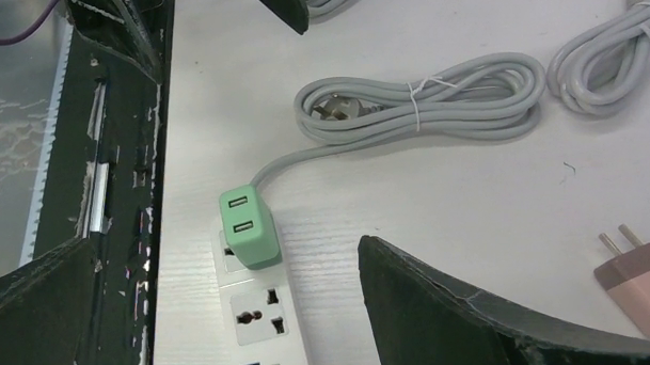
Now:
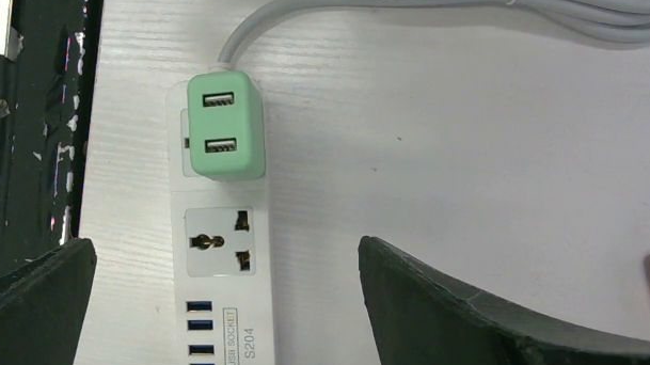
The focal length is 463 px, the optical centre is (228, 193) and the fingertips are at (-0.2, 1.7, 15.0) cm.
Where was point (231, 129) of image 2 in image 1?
[248, 216]
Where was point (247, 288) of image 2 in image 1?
[284, 346]
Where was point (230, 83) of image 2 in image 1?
[244, 192]
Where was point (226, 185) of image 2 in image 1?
[256, 273]
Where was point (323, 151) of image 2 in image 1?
[325, 248]
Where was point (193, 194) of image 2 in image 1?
[235, 285]
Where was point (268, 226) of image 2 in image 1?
[292, 297]
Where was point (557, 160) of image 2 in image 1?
[493, 219]
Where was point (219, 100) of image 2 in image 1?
[239, 203]
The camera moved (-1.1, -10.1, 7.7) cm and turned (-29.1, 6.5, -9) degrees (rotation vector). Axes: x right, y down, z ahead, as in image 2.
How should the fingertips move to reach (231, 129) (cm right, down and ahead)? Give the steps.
Match in image 1: (248, 216)
Lens distortion: small
With the camera's turn undone = (248, 216) rotated by (29.1, -6.5, 9) degrees = (210, -36)
Disparity in y = -36 - 129 = -165 px
Pixels from centre = -36 - 193 = -229 px
Depth = (focal length · move down - pixels from centre · move ahead) / disparity = (463 · (-10.1) - (-229) · 7.7) / (-165) = (-4676.3 - (-1763.3)) / (-165) = -2913 / (-165) = 17.7 cm
Right of the camera = (x - centre x) · depth / focal length = (231 - 228) · 17.7 / 463 = 0.1 cm
Down from the camera = (y - centre y) · depth / focal length = (129 - 193) · 17.7 / 463 = -2.4 cm
From the fingertips = (right, down, depth) - fingertips = (0.1, -2.4, 17.7) - (-0.2, 1.7, 15.0) = (0.3, -4.1, 2.7) cm
Between the fingers? no
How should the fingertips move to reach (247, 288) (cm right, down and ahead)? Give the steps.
Match in image 1: (284, 346)
Lens distortion: small
With the camera's turn undone = (284, 346) rotated by (29.1, -6.5, 9) degrees = (224, 108)
Disparity in y = 108 - 288 = -180 px
Pixels from centre = 108 - 193 = -85 px
Depth = (focal length · move down - pixels from centre · move ahead) / disparity = (463 · (-10.1) - (-85) · 7.7) / (-180) = (-4676.3 - (-654.5)) / (-180) = -4021.8 / (-180) = 22.3 cm
Right of the camera = (x - centre x) · depth / focal length = (247 - 228) · 22.3 / 463 = 0.9 cm
Down from the camera = (y - centre y) · depth / focal length = (288 - 193) · 22.3 / 463 = 4.6 cm
From the fingertips = (right, down, depth) - fingertips = (0.9, 4.6, 22.3) - (-0.2, 1.7, 15.0) = (1.1, 2.9, 7.3) cm
Between the fingers? no
